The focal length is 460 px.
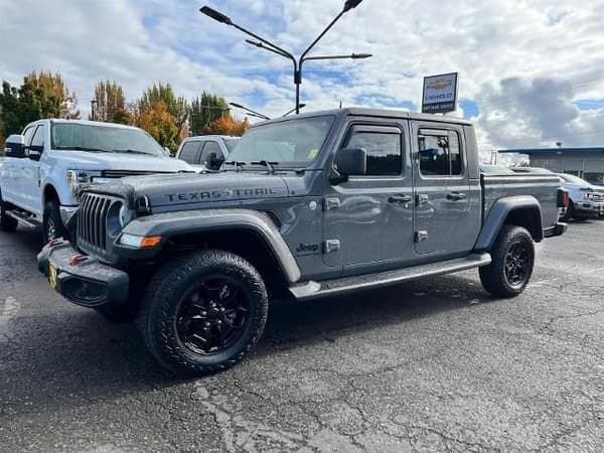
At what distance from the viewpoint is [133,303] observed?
3246 mm

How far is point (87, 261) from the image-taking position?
3.23m

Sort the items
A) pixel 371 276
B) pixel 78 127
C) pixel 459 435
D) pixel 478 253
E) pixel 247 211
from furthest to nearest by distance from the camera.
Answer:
pixel 78 127
pixel 478 253
pixel 371 276
pixel 247 211
pixel 459 435

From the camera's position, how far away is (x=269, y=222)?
3.31 meters

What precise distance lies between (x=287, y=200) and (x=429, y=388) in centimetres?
161

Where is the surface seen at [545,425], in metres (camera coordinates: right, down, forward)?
(1.35, 1.10, 2.56)

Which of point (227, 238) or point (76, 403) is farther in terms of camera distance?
point (227, 238)

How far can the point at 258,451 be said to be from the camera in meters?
2.30

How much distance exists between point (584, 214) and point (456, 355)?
13164mm

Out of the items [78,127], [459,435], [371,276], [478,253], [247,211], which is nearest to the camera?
[459,435]

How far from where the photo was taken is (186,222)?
2.90 meters

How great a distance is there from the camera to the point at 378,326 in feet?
13.6

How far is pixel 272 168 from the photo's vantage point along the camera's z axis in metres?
3.84

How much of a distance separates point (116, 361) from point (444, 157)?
3.41m

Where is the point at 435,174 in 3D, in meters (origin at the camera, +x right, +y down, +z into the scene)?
(1.27, -0.49, 4.41)

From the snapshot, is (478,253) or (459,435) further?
(478,253)

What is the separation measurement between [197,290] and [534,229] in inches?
164

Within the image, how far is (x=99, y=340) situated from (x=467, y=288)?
4.10 m

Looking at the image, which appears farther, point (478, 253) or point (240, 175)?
point (478, 253)

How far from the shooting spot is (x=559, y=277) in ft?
20.8

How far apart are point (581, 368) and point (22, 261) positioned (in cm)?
676

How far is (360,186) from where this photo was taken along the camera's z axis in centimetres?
382

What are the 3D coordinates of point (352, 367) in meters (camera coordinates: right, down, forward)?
(0.36, 1.00, 3.27)
